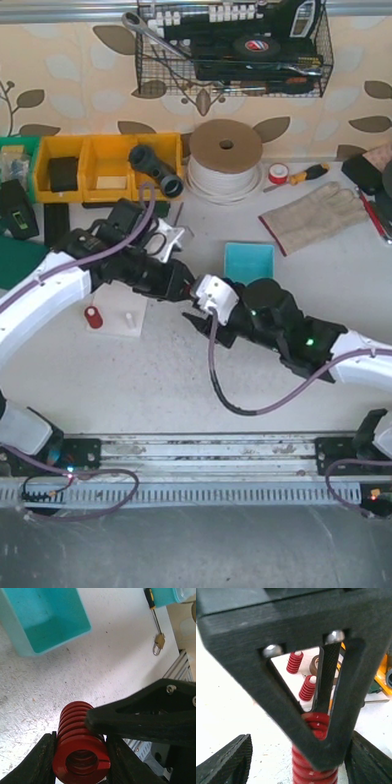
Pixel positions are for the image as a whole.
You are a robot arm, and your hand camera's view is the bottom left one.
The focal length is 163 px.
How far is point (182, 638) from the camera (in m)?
0.599
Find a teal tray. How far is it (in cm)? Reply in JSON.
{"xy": [38, 617], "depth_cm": 27.3}
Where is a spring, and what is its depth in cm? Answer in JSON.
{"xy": [79, 725], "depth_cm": 9.6}
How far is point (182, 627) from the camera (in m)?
0.579
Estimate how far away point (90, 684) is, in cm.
34.3
